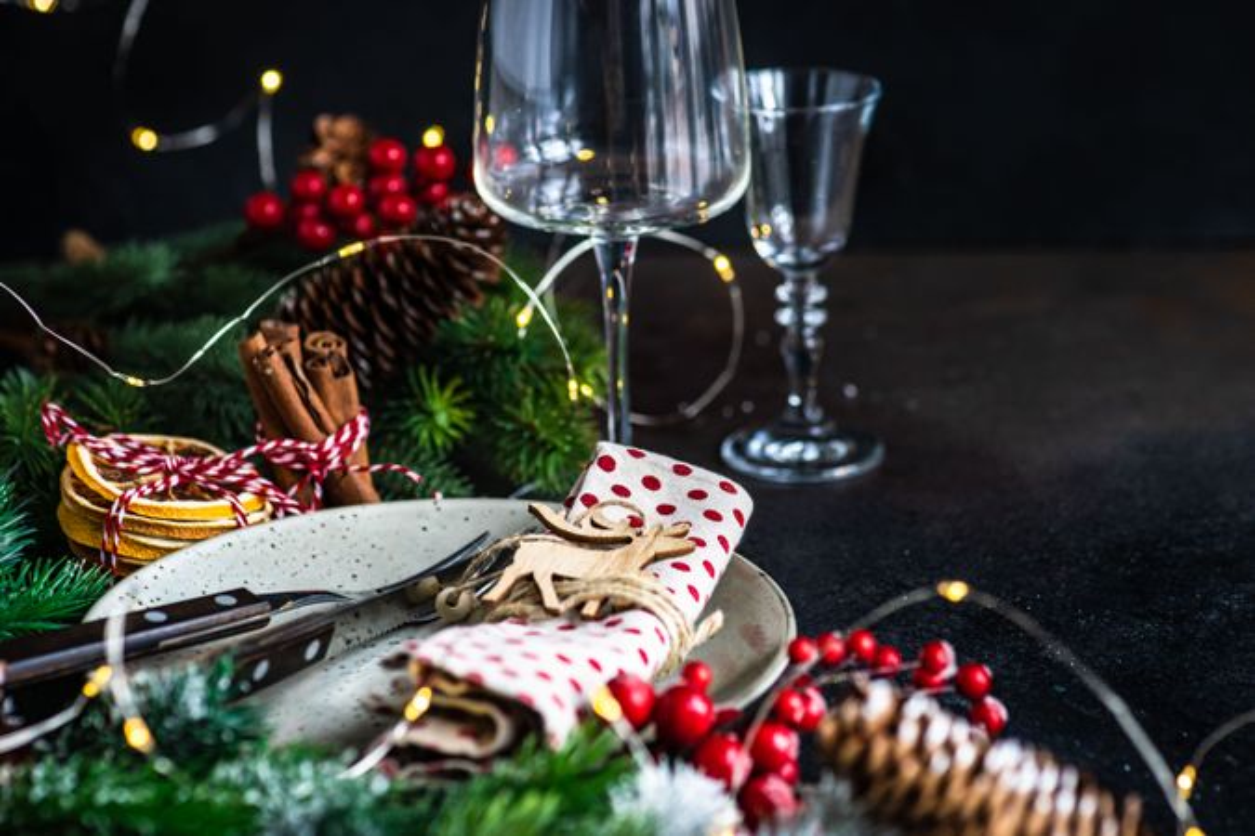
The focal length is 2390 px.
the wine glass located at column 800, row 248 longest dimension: 6 inches
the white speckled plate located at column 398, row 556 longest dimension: 8 inches
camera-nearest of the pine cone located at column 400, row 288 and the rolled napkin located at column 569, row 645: the rolled napkin
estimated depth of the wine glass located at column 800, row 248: 35 inches
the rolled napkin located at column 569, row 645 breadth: 2 inches
